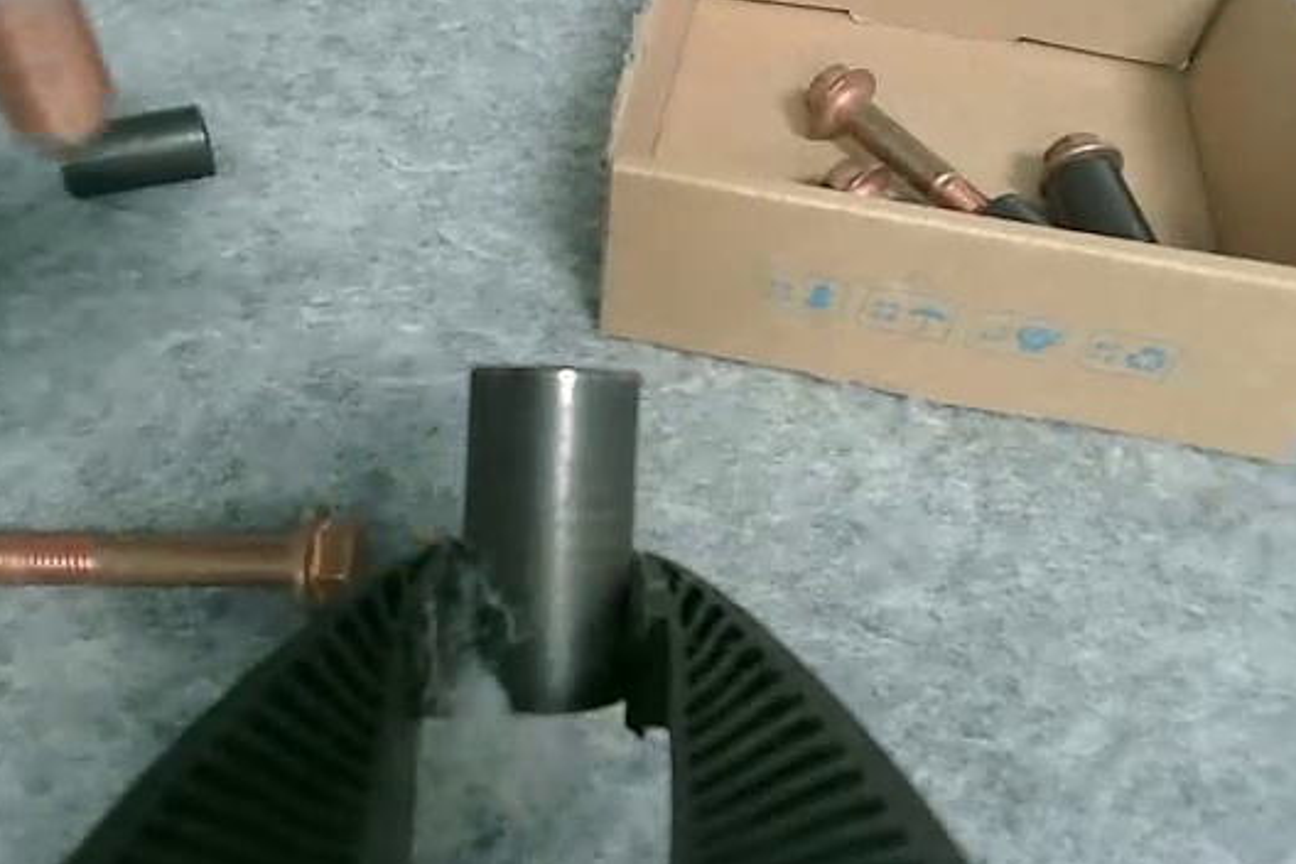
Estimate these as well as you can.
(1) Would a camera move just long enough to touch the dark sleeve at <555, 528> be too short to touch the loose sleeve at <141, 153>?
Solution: yes
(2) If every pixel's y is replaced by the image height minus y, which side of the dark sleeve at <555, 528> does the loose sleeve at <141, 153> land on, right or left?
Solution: left
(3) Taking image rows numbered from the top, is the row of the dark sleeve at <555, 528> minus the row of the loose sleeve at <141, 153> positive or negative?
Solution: positive
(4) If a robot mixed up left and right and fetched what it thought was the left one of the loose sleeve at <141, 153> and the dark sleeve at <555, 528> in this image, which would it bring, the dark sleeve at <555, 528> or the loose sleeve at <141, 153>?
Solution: the dark sleeve
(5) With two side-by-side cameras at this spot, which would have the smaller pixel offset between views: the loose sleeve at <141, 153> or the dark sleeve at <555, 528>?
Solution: the loose sleeve
